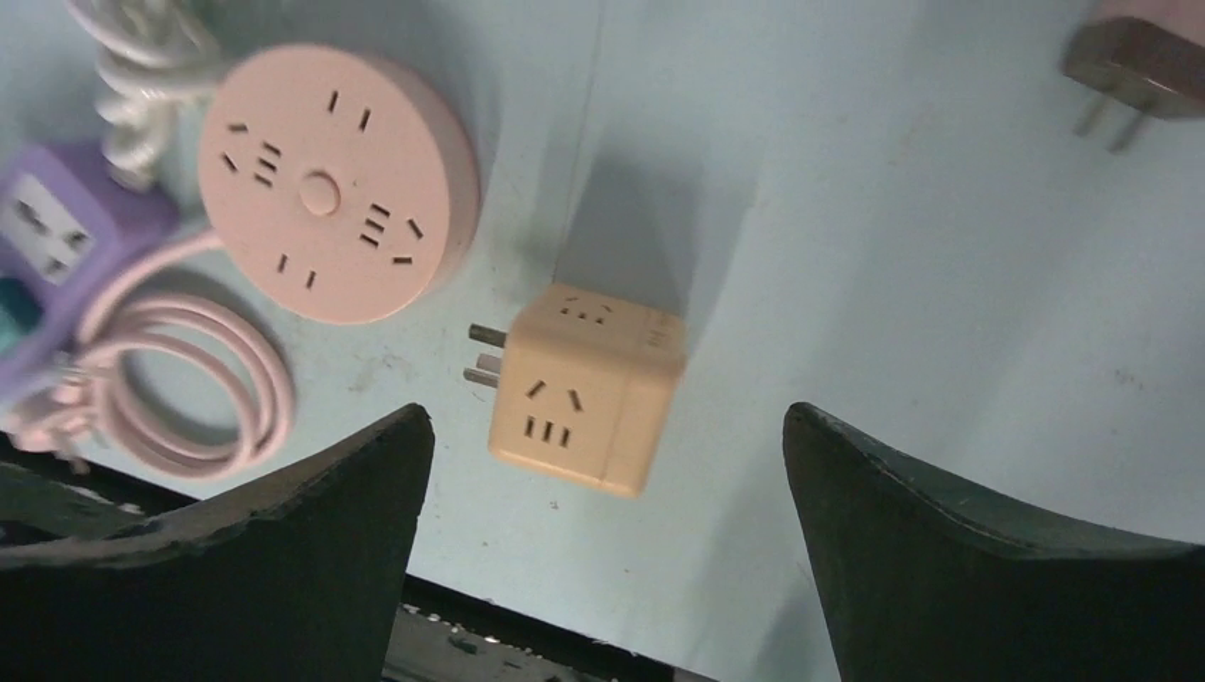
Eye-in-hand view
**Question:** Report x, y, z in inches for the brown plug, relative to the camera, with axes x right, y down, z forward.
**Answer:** (5.9, -3.1, 6.7)

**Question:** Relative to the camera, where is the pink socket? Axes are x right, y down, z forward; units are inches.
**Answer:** (-3.9, -2.0, 8.7)

